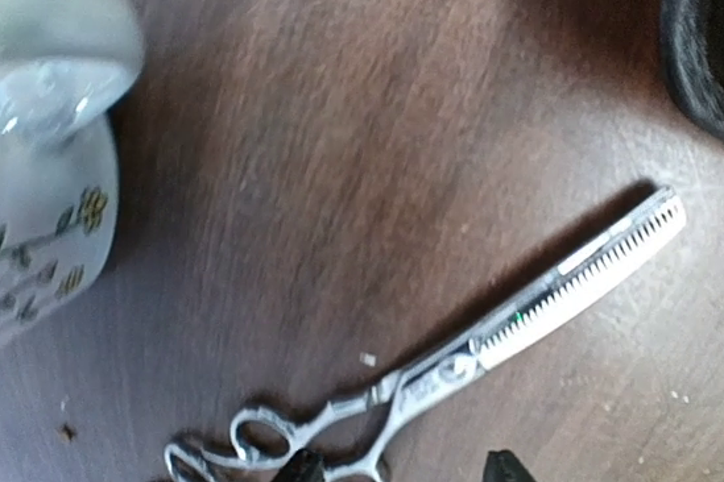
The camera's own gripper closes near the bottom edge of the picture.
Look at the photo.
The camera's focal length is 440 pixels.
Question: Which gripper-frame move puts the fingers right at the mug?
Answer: left: 4.6 cm / up: 9.3 cm / back: 1.5 cm

